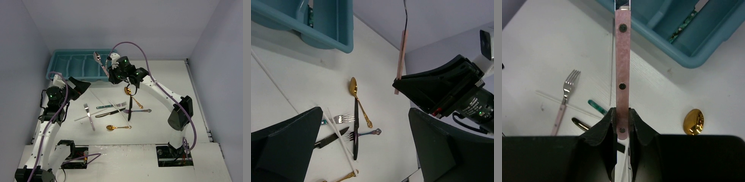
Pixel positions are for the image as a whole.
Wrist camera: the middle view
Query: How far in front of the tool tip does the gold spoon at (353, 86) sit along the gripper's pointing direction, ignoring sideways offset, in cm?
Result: About 25 cm.
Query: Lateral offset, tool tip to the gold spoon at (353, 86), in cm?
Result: 5 cm to the left.
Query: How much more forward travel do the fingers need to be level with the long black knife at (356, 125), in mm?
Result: About 148 mm.
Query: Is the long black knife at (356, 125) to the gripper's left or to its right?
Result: Left.
